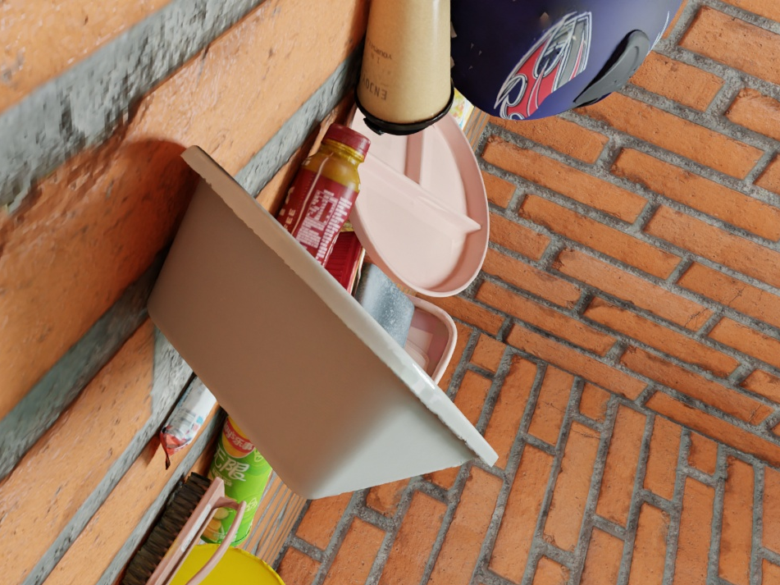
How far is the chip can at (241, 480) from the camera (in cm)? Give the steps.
Edges: (243, 432), (206, 542)
Actual size across the view: about 13.0 cm
Size in pixels = sqrt((243 - 206)^2 + (542 - 432)^2) = 116 px
Focal length: about 750 px
Depth = focal length * actual size / size in pixels = 750 * 13.0 / 116 = 84.1 cm
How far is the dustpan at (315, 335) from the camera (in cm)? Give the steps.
Edges: (186, 148), (489, 464)
Actual size across the view: about 26.6 cm
Size in pixels = sqrt((489 - 186)^2 + (464 - 148)^2) = 438 px
Depth = focal length * actual size / size in pixels = 750 * 26.6 / 438 = 45.5 cm
